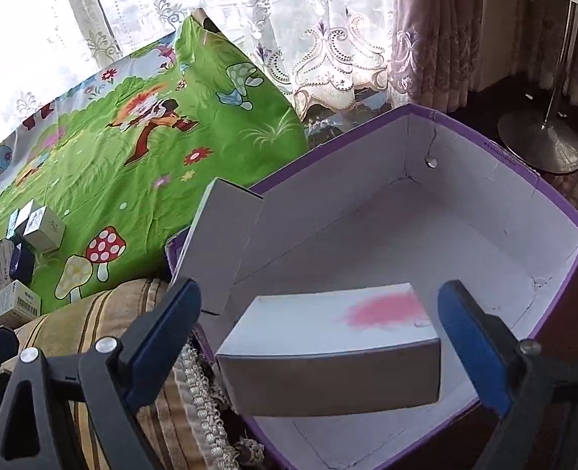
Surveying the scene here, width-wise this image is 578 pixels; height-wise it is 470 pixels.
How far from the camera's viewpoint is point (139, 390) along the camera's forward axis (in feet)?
0.235

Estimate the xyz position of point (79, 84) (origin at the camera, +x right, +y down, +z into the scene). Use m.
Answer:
(-0.556, -0.357, 0.606)

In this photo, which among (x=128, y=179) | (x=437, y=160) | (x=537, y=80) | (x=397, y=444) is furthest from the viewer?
(x=537, y=80)

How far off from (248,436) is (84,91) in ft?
2.606

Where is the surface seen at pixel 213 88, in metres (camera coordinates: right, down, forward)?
(-0.115, -0.208, 0.413)

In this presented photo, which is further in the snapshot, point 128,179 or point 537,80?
point 537,80

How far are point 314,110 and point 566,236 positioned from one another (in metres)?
1.037

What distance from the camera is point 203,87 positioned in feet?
1.376

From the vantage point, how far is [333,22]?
794 millimetres

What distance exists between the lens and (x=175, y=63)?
22.08 inches

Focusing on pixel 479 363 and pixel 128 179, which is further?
pixel 128 179

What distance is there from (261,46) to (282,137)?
2.046 ft

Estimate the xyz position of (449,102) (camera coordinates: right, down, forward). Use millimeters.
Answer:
(608, -492, 1003)

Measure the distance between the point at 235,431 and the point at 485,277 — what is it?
284mm

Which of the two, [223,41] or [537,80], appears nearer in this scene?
[223,41]

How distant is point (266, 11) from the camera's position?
2.247ft

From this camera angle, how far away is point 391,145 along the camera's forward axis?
0.340 meters

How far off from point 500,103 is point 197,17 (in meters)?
1.370

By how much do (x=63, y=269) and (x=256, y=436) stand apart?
0.288 metres

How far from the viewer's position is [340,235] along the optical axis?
365 millimetres

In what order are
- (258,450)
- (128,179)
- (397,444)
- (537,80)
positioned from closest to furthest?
(258,450)
(397,444)
(128,179)
(537,80)

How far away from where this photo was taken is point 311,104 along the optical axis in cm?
108.2

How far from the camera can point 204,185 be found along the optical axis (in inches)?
12.36
